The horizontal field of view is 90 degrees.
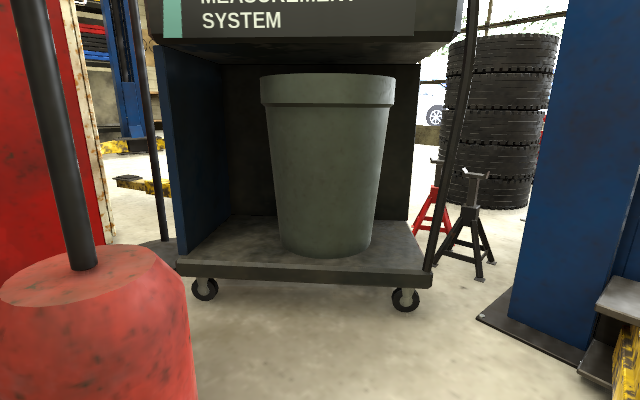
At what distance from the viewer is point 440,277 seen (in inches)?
47.59

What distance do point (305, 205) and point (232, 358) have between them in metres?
0.44

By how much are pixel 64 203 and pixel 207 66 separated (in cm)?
81.0

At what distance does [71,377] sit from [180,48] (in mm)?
800

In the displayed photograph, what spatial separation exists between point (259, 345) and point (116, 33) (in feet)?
14.66

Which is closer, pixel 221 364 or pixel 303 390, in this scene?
pixel 303 390

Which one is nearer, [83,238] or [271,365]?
[83,238]

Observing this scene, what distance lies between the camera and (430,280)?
0.91 metres

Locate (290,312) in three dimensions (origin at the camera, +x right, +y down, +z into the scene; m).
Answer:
(-0.091, 0.347, 0.996)

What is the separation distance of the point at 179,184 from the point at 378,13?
0.69m

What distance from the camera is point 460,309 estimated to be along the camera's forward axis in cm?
101.8

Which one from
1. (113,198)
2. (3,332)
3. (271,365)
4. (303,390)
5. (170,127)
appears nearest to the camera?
(3,332)

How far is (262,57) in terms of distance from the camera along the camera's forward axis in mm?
1025

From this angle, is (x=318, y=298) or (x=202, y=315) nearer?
(x=202, y=315)

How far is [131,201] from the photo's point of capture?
212.9 cm

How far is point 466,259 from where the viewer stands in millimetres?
1225

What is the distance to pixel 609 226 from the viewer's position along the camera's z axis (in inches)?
29.39

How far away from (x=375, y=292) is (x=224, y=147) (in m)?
0.78

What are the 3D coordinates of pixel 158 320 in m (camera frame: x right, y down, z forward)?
(-0.218, 0.163, 0.436)

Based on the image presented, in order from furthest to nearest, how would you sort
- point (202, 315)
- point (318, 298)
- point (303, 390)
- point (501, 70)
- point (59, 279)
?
point (501, 70) → point (318, 298) → point (202, 315) → point (303, 390) → point (59, 279)

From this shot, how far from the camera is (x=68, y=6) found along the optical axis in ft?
3.98

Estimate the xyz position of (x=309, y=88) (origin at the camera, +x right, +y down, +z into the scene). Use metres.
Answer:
(-0.026, -0.276, 0.801)

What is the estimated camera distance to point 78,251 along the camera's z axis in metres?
0.44
